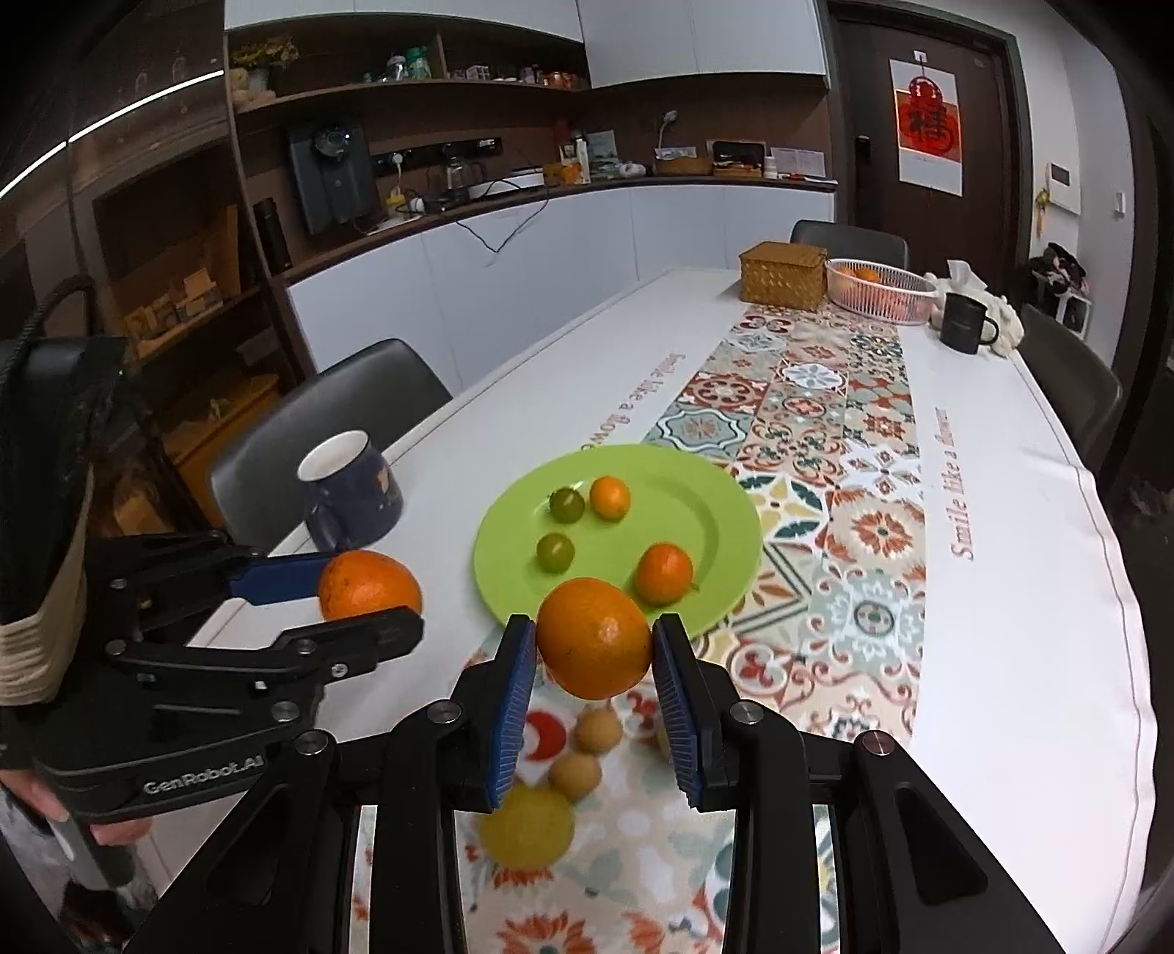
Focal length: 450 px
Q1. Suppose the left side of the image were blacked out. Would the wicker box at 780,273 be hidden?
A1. No.

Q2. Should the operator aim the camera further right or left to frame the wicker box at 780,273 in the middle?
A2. Right.

